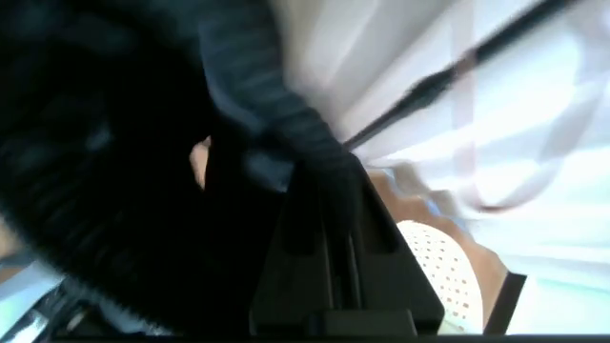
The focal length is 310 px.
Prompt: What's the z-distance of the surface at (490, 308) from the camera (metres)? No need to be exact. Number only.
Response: 1.25

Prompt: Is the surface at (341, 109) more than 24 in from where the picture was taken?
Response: yes

